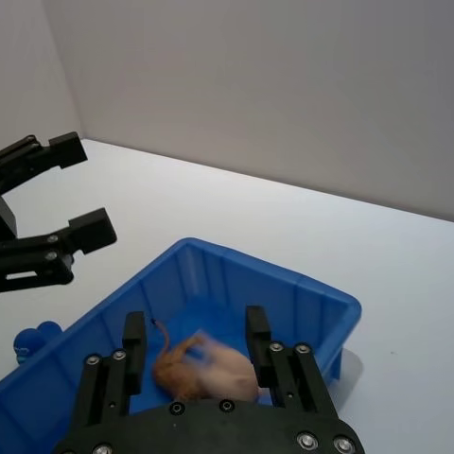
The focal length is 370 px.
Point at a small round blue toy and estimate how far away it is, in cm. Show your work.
Pixel: (29, 340)
Edge pixels: (15, 352), (53, 323)
Apparent size = sqrt((53 - 15)^2 + (352 - 323)^2) = 48 px
True size: about 4.5 cm
Depth = focal length * true size / apparent size = 370 * 4.5 / 48 = 34.7 cm
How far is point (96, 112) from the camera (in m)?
0.826
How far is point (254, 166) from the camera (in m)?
0.597
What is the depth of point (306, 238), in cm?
44.9
